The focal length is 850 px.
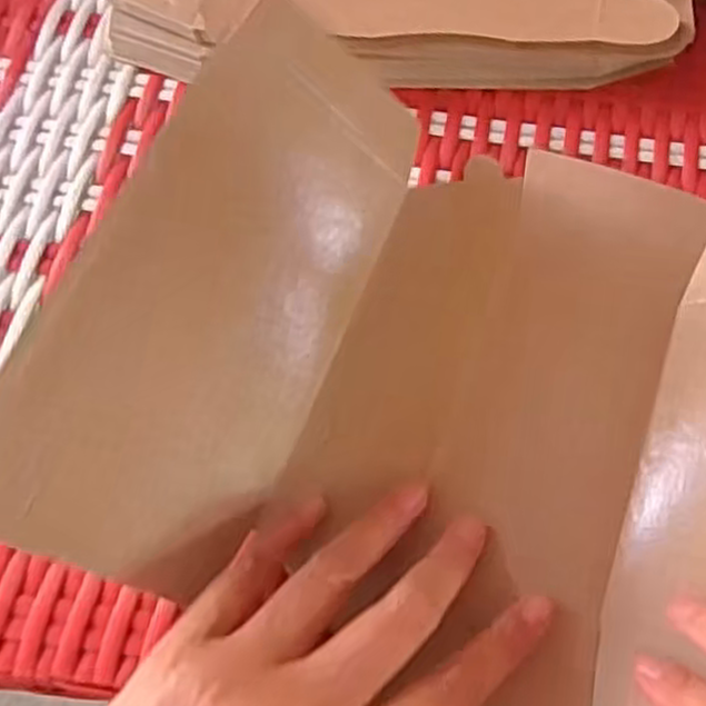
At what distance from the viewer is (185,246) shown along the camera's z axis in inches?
11.47

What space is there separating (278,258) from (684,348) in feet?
0.507

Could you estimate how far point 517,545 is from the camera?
0.300 metres

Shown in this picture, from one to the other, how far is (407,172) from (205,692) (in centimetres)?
19.4

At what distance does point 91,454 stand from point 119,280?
0.174 ft

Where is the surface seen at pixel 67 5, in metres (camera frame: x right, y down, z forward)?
(-0.127, -0.160, 0.402)

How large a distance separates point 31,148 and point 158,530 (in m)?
0.178

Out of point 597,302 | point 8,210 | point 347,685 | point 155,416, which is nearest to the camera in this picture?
point 347,685

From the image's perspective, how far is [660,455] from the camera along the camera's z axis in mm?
298

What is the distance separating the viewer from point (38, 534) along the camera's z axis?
0.279 meters

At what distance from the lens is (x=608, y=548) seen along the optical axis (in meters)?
0.295

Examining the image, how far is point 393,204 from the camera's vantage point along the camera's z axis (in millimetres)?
338

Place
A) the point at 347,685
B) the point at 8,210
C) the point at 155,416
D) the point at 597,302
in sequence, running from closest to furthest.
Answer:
the point at 347,685
the point at 155,416
the point at 597,302
the point at 8,210

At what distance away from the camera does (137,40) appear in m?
0.376

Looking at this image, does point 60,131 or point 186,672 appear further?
point 60,131

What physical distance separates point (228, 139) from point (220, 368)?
7.7 centimetres

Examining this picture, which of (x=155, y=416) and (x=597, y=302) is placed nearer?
(x=155, y=416)

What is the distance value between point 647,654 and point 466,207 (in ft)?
0.582

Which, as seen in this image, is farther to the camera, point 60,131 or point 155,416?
point 60,131

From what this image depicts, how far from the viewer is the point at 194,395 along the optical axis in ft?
0.978

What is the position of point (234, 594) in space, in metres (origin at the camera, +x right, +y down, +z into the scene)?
(-0.033, 0.070, 0.276)

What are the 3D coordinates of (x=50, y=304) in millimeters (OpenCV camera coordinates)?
(-87, -16, 273)

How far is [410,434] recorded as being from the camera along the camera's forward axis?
1.035 ft
